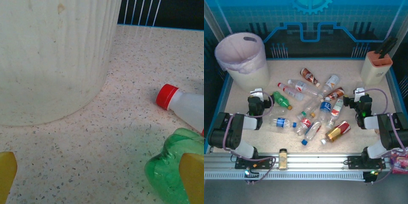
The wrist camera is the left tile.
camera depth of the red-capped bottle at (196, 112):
18.4 cm.
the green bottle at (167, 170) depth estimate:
12.5 cm.
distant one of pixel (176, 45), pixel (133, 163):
Pixel (176, 45).
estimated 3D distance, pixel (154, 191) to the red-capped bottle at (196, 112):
9.5 cm.
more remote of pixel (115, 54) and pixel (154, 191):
Pixel (115, 54).
